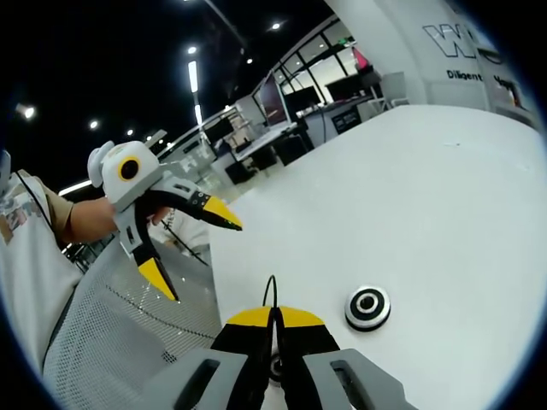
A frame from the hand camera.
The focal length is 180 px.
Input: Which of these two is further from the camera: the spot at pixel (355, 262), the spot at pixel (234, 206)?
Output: The spot at pixel (234, 206)
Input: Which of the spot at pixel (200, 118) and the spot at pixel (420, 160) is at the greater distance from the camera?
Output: The spot at pixel (200, 118)
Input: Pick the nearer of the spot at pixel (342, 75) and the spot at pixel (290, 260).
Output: The spot at pixel (290, 260)
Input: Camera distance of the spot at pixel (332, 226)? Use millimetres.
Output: 264 millimeters
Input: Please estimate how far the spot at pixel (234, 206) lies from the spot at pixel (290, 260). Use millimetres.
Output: 344 millimeters
